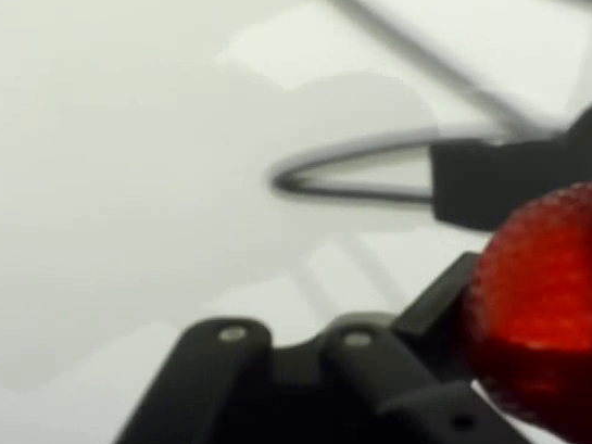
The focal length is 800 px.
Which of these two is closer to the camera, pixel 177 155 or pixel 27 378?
pixel 177 155

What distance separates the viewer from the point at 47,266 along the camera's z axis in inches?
12.99

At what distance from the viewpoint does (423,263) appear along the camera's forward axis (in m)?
0.28

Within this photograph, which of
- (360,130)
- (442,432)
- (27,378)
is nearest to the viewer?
(442,432)

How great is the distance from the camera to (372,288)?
0.952ft

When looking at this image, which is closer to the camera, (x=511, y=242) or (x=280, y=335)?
(x=511, y=242)

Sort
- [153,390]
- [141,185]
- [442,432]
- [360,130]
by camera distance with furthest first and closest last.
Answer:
[141,185] → [360,130] → [153,390] → [442,432]

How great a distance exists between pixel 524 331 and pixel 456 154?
0.13m

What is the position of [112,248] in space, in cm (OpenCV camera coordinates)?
(-6.7, 0.9, 31.5)

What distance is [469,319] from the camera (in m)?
0.14

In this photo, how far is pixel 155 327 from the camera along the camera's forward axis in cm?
33.2

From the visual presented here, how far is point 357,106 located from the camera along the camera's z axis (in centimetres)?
25.2

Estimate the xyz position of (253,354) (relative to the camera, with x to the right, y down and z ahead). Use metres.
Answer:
(-0.006, 0.019, 0.120)

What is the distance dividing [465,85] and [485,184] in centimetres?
3.5

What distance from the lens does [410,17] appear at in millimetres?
230

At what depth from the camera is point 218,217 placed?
29.2cm

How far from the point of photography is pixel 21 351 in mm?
362

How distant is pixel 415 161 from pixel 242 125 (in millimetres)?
58

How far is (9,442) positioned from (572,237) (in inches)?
13.35

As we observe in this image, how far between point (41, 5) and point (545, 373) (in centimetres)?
20.8

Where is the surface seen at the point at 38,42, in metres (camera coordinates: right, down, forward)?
(-0.083, -0.059, 0.274)

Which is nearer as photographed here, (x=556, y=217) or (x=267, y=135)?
(x=556, y=217)

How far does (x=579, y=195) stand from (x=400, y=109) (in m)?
0.12
